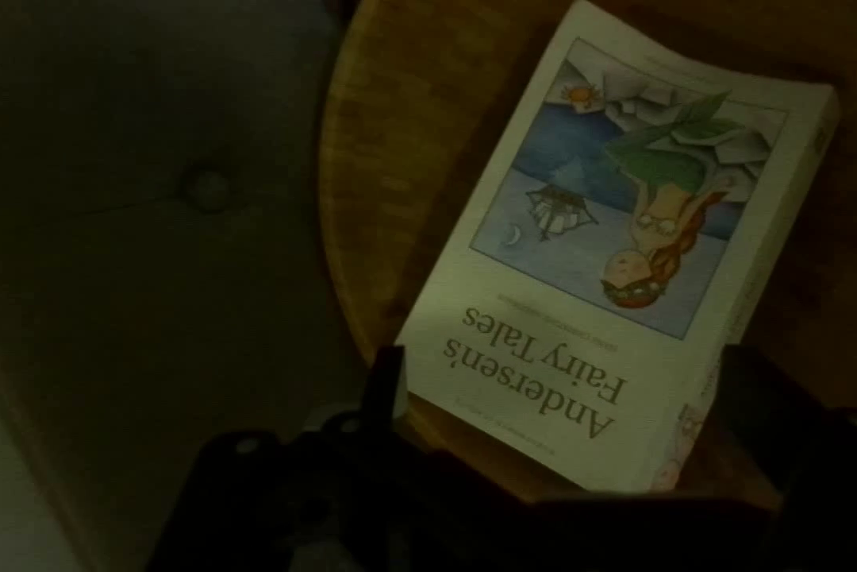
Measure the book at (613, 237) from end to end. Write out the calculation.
Physical size ≈ 18.9 cm
Opposite edges: (518, 450), (694, 60)
Apparent size = √((694 − 518)² + (450 − 60)²) = 428 px
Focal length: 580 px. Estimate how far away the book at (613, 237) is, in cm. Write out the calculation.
Distance = focal length × physical size / apparent size = 580 × 18.9 / 428 = 25.6 cm
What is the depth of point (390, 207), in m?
0.295
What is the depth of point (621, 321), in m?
0.254
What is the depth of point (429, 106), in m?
0.287
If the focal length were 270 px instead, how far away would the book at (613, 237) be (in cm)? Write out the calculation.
Distance = focal length × physical size / apparent size = 270 × 18.9 / 428 = 11.9 cm
